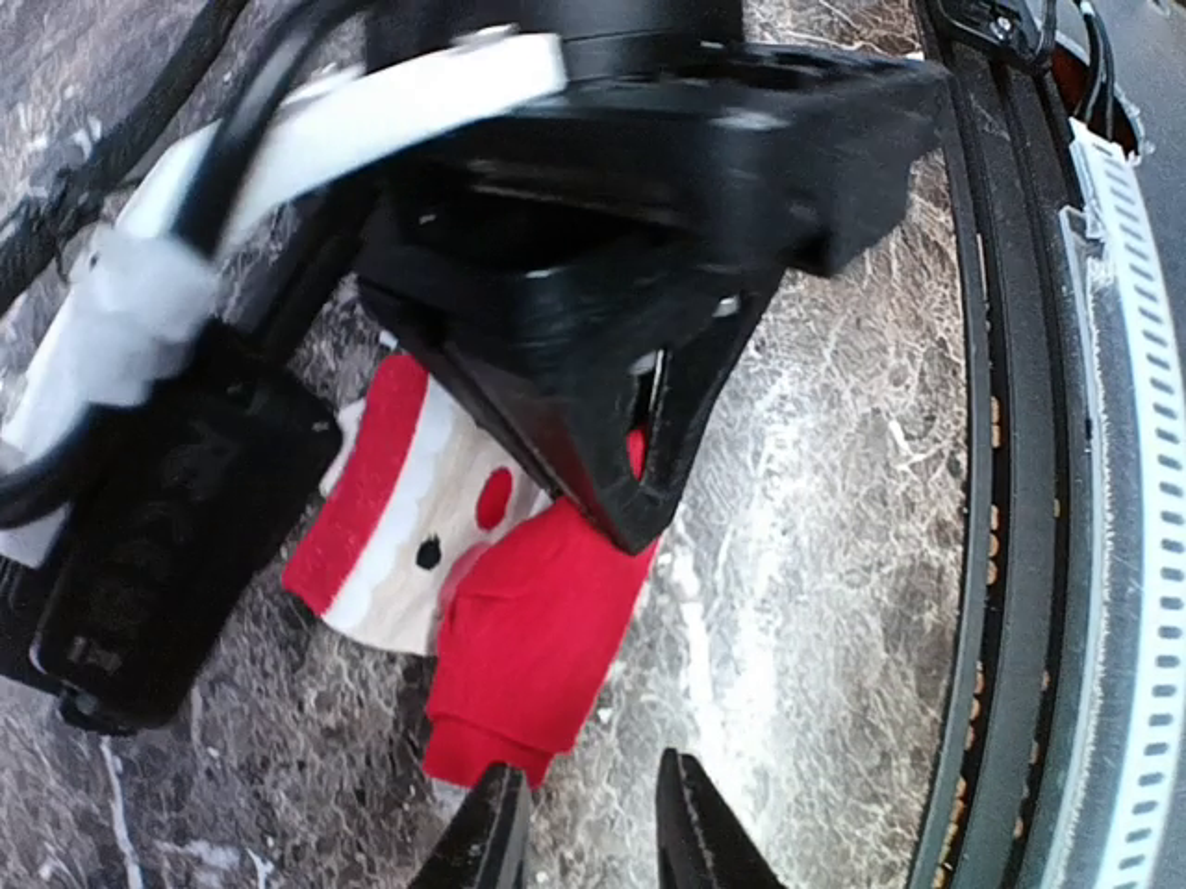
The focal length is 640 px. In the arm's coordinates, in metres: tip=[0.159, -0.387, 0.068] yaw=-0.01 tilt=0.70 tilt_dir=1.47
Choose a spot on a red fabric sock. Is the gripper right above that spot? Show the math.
Red fabric sock: pixel (532, 628)
Going straight down, the gripper lands at: (578, 746)
Offset right in the picture ≈ -0.010 m
Offset up in the picture ≈ 0.026 m
Picture right, in the arm's axes = (cos(yaw), sin(yaw)) = (cos(-0.01), sin(-0.01)) = (1.000, -0.010)
Picture up, in the arm's axes = (-sin(yaw), cos(yaw)) = (0.010, 1.000)
Move = offset right × picture right + offset up × picture up = -0.010 × (1.000, -0.010) + 0.026 × (0.010, 1.000) = (-0.010, 0.026) m
Goal = tip + move = (0.159, -0.387) + (-0.010, 0.026) = (0.149, -0.361) m
Length of the move = √((-0.010)² + 0.026²) = 0.028 m
Lined up (within 0.02 m)? 0.028 ≥ 0.02, so no
